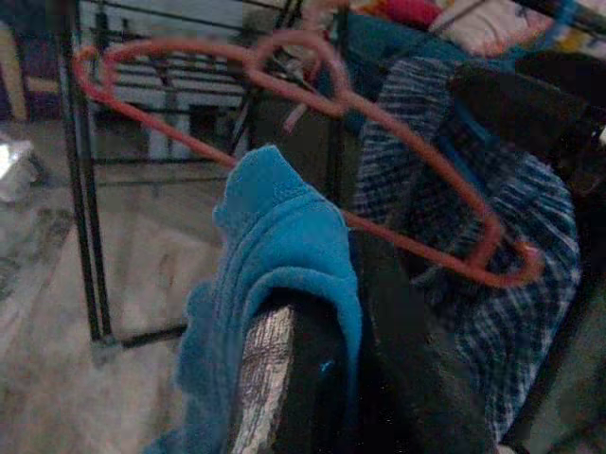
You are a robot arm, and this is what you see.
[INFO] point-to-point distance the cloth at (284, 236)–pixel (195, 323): 66 mm
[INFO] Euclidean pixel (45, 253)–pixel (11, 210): 193 mm
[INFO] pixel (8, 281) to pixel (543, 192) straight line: 1021 mm
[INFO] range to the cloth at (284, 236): 75 mm
